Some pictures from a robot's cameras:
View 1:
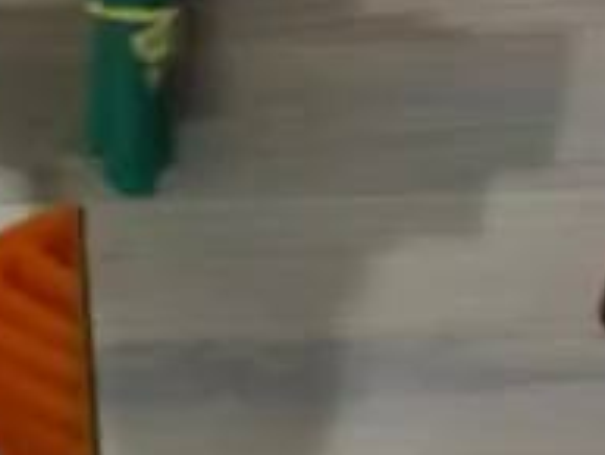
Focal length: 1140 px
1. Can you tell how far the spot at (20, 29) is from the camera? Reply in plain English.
30.0 cm.
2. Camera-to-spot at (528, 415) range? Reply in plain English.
About 38.0 cm from the camera.
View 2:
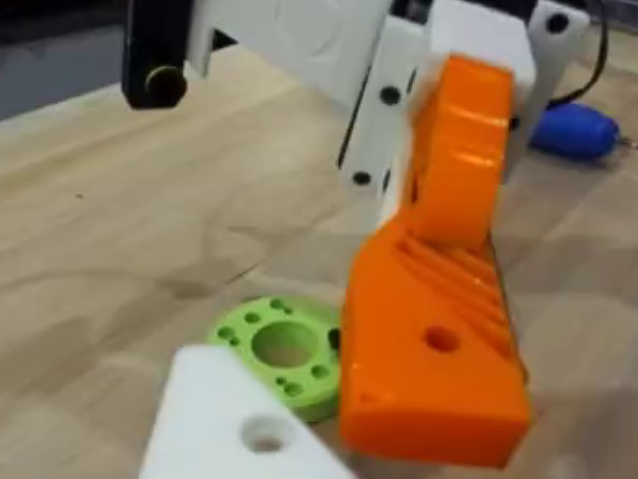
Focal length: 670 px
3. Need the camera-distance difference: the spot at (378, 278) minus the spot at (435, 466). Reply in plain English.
Just about -17.3 cm.
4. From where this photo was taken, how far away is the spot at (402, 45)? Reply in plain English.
Roughly 25.1 cm.
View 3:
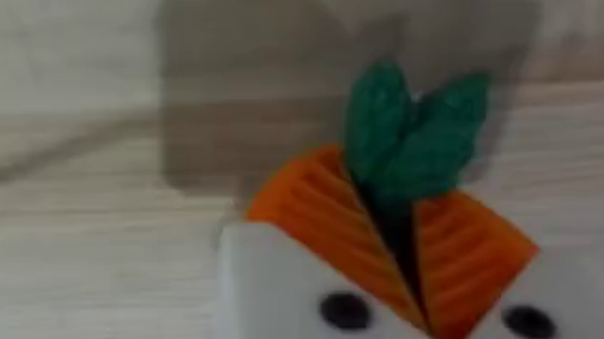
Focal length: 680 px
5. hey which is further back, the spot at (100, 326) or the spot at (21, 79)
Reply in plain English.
It would be the spot at (100, 326).
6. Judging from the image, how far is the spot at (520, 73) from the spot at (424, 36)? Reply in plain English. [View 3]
About 3.4 cm, straight-line.
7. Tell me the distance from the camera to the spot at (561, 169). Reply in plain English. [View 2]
The camera is 59.9 cm from the spot at (561, 169).
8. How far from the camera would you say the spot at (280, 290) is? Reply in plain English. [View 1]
I'd estimate 34.5 cm.
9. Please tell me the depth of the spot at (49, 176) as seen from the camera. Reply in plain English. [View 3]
It's 21.4 cm away.
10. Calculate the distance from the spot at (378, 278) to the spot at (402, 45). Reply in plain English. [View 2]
Somewhere around 12.0 cm.
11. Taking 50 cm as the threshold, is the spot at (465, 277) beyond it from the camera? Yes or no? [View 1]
No.
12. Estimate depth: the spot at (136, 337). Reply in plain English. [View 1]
I'd estimate 34.0 cm.
